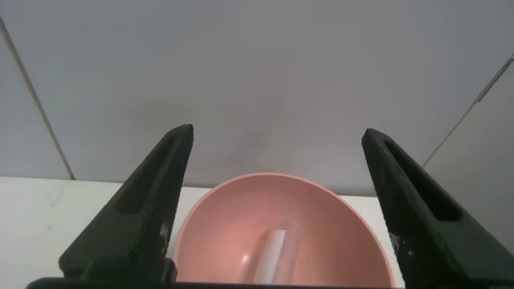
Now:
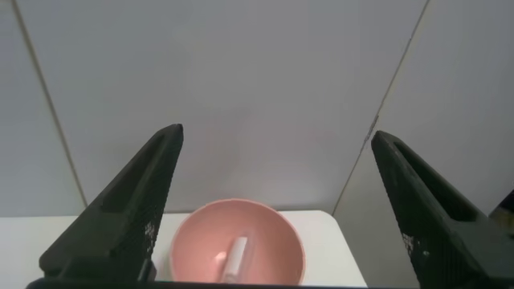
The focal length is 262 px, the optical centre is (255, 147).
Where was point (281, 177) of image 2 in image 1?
[337, 143]
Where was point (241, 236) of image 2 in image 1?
[280, 222]
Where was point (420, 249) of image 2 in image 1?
on the gripper
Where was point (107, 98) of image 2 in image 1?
out of view
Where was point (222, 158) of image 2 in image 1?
[260, 108]
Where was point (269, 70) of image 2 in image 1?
out of view
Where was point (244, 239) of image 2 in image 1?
[285, 227]
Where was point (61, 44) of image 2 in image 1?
out of view
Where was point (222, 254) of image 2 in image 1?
[254, 244]
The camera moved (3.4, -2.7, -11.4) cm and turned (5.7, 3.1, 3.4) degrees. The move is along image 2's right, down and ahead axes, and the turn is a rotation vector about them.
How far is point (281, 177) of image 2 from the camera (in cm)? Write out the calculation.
Same point in image 1: (337, 143)
Lens distortion: small
Corrected for the turn = (337, 143) rotated by (-5.7, -3.1, -3.4) degrees = (322, 165)
Disparity in x = 322 - 281 = 41 px
Pixels from centre = 322 - 255 = 67 px
Depth = (focal length * move right - pixels from centre * move ahead) / disparity = (262 * 3.4 - 67 * (-11.4)) / 41 = (890.8 - (-763.8)) / 41 = 1654.6 / 41 = 40.4 cm
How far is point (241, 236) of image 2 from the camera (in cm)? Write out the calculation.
Same point in image 1: (280, 222)
Lens distortion: small
Corrected for the turn = (280, 222) rotated by (-5.7, -3.1, -3.4) degrees = (272, 249)
Disparity in x = 272 - 241 = 31 px
Pixels from centre = 272 - 255 = 17 px
Depth = (focal length * move right - pixels from centre * move ahead) / disparity = (262 * 3.4 - 17 * (-11.4)) / 31 = (890.8 - (-193.8)) / 31 = 1084.6 / 31 = 35.0 cm
